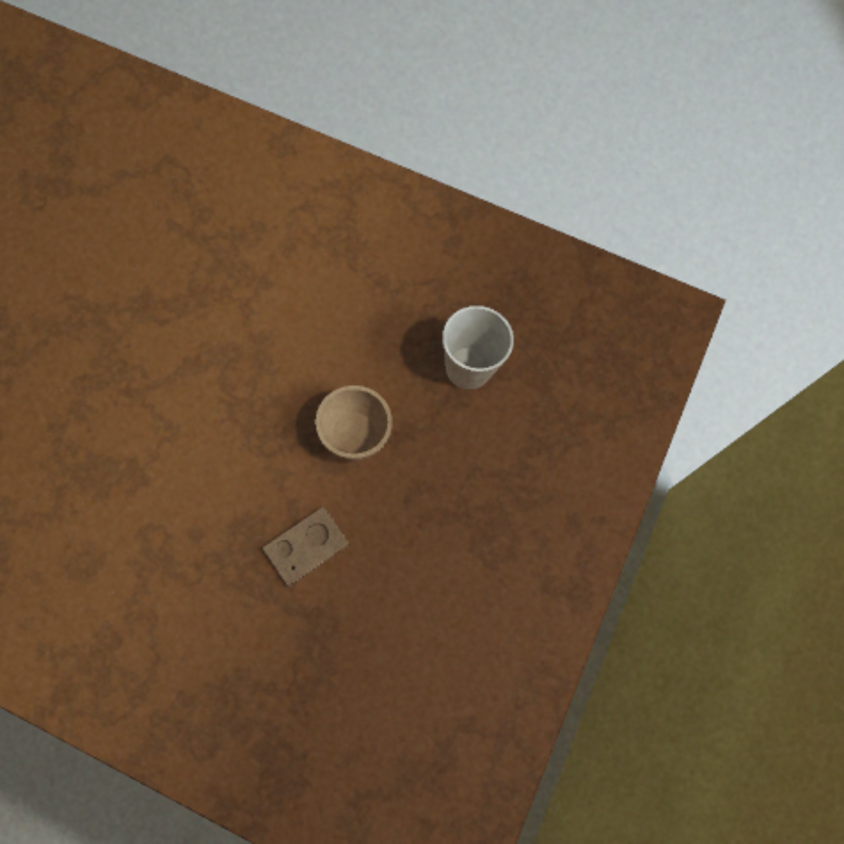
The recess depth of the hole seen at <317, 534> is 0.8 centimeters.
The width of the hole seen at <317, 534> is 2.6 centimeters.
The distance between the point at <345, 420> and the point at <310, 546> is 15.6 centimeters.
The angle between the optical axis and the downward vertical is 19 degrees.
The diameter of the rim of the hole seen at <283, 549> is 2.0 centimeters.
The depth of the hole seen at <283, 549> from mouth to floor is 0.7 centimeters.
